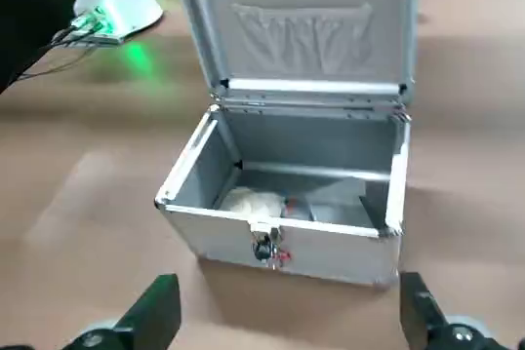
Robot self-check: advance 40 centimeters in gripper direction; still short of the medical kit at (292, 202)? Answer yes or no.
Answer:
no
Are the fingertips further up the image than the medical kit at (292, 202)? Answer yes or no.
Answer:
no
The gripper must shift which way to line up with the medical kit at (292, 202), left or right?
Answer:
left
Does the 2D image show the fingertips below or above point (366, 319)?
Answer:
above
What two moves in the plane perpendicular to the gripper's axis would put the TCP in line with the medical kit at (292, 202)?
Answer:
left: 2.1 centimeters; down: 6.2 centimeters
